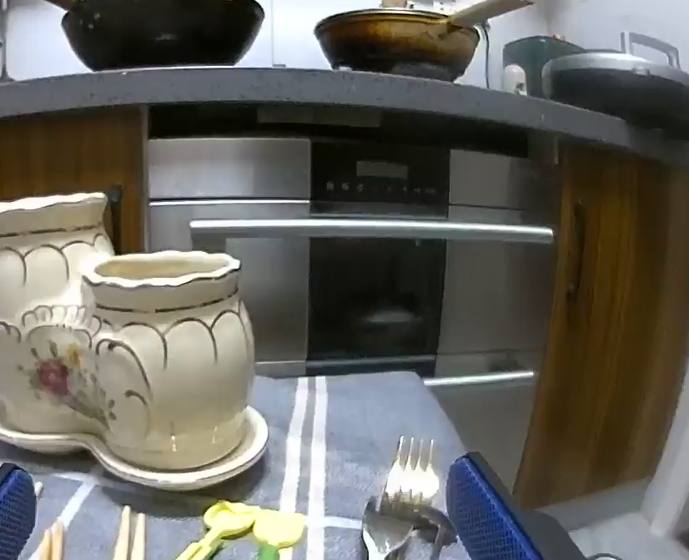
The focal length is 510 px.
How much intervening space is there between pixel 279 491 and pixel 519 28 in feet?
4.595

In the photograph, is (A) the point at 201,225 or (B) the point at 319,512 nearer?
(B) the point at 319,512

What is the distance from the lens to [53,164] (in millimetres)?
535

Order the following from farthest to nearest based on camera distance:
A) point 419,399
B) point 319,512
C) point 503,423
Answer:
point 503,423, point 419,399, point 319,512

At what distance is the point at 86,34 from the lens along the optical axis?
67.6 cm

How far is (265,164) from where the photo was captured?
0.609 meters

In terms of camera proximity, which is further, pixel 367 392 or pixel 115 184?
pixel 115 184

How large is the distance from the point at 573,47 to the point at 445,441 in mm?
1136

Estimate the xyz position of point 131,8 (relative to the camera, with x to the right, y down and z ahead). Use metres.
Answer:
(-0.298, -0.420, 0.652)

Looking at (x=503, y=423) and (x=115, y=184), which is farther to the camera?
(x=503, y=423)

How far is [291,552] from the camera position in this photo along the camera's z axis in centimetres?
21.0

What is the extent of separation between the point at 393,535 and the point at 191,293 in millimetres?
145

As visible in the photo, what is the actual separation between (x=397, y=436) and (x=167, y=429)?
0.159m

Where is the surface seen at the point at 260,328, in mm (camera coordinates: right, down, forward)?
(-106, 61, 647)

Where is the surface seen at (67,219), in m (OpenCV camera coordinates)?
(-0.141, -0.034, 0.237)

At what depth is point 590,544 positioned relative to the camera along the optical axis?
2.892 ft

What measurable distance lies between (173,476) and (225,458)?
0.034 m

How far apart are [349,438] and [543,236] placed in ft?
1.607

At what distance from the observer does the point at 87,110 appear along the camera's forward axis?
53.1 centimetres

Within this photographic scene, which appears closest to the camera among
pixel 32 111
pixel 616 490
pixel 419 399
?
pixel 419 399

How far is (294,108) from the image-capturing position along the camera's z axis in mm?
646

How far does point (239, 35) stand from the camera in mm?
788

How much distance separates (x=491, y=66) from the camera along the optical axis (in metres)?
1.234
